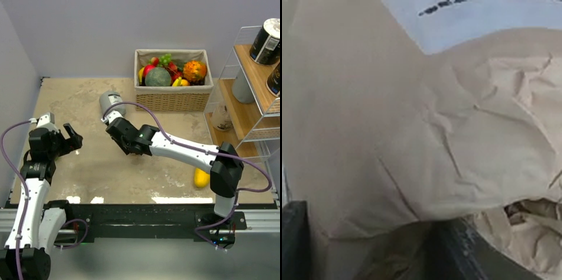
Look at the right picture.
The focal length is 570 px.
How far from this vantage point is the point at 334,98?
12.7 cm

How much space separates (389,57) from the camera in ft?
0.392

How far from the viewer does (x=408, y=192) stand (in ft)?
0.360

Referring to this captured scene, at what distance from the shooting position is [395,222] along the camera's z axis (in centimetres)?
11.4

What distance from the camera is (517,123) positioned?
112mm

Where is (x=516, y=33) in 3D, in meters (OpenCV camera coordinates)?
(0.018, -0.021, 0.113)

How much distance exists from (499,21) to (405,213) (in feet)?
0.141

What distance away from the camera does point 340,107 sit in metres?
0.123

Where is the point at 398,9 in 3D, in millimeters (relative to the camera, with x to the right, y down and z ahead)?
(-6, -30, 130)

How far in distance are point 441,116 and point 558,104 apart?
2.4 centimetres

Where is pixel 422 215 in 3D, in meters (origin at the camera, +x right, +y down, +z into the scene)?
(0.000, 0.015, 0.112)

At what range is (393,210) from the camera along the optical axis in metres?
0.111

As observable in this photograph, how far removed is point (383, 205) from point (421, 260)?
30 millimetres

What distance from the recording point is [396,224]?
115 millimetres

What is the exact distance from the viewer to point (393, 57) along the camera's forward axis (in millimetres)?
118

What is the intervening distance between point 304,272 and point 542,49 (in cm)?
7.0

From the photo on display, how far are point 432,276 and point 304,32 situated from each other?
0.073 m
